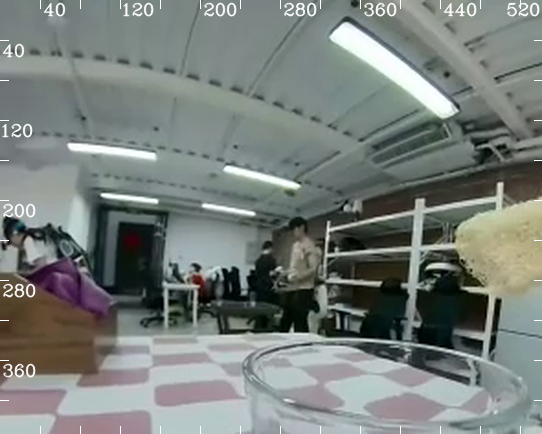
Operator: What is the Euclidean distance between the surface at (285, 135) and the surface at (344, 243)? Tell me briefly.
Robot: About 1.86 metres.
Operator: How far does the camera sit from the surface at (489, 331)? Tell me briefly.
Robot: The camera is 1.67 metres from the surface at (489, 331).
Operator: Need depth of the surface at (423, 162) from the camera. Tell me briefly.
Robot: It's roughly 3.35 metres from the lens.
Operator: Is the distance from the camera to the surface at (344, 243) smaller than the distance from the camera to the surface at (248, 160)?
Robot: yep
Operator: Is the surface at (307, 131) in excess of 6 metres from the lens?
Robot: nope
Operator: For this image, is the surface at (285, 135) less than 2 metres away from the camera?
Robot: nope
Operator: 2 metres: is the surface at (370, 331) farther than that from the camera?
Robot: yep
